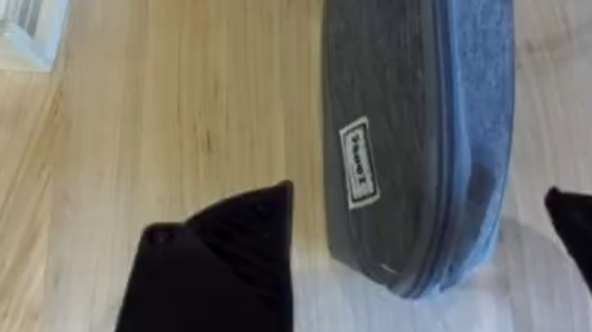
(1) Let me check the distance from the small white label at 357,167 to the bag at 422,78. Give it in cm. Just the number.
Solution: 5.0
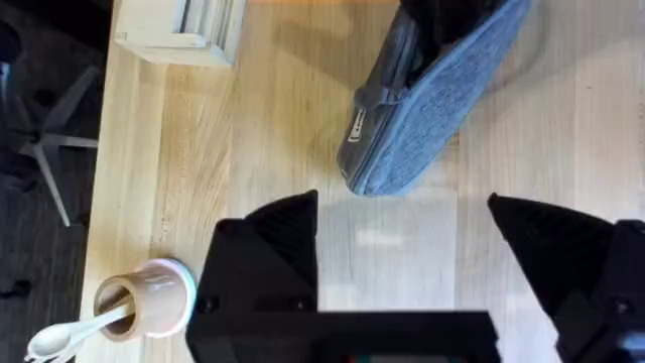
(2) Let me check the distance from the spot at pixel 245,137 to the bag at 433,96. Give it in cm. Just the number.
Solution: 21.0
